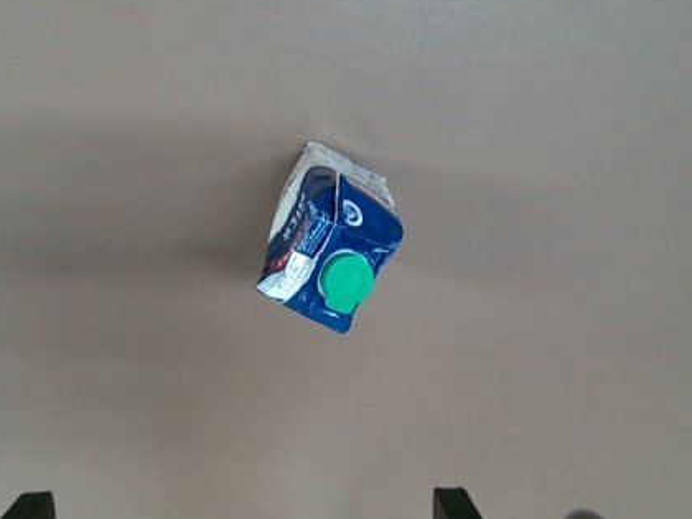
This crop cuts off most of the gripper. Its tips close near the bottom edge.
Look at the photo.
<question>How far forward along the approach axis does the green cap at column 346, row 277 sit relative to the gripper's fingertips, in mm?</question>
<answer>217 mm</answer>
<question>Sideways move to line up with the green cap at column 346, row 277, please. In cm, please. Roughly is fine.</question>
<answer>Right 5 cm</answer>
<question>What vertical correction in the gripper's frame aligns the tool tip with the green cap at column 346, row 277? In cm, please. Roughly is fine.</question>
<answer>Up 3 cm</answer>
